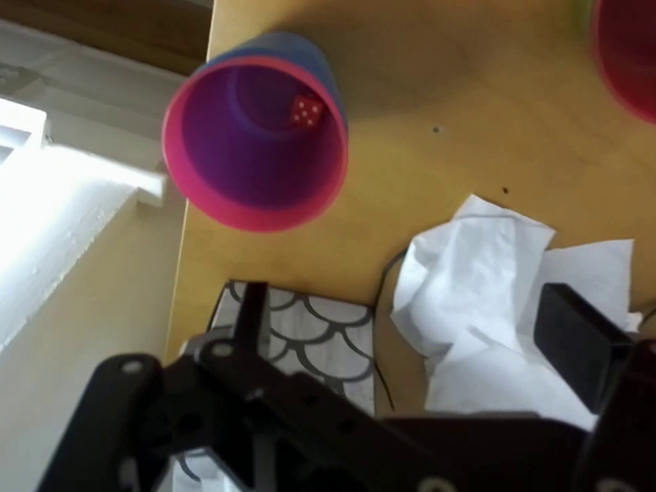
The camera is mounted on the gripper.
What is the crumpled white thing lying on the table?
A tissue or paper towel
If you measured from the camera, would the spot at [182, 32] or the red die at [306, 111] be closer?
the red die at [306, 111]
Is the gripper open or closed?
The gripper is open, with its two black fingers spread apart.
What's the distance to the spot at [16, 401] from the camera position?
390mm
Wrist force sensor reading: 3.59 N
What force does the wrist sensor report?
3.59 N
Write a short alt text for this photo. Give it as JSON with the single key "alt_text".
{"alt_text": "A robot gripper above a wooden table with a cup holding a red die, crumpled white tissue and a scallop-patterned item."}
